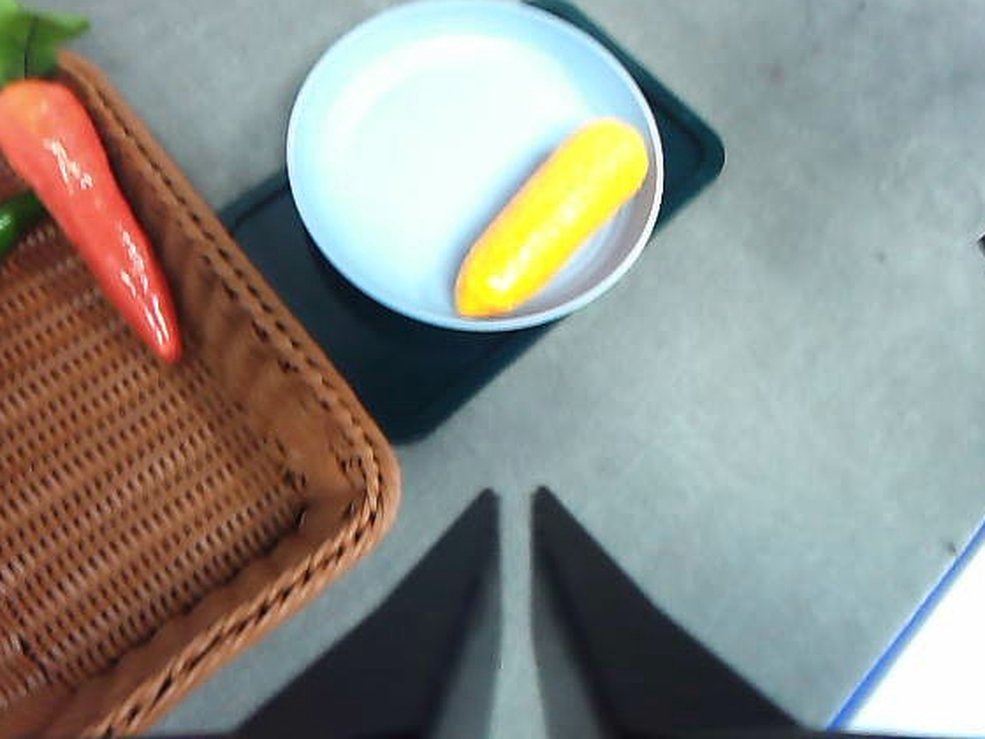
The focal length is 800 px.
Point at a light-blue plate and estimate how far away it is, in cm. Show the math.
Location: (426, 115)
Edge pixels: (287, 163), (660, 163)
Apparent size = 660 - 287 = 373 px
Physical size ~ 20.5 cm
Distance from the camera = focal length * physical size / apparent size = 800 * 20.5 / 373 = 44.0 cm
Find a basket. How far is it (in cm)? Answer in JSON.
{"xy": [141, 509], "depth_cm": 36.2}
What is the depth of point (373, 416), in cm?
39.9
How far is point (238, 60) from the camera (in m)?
0.476
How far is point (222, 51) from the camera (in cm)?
47.6
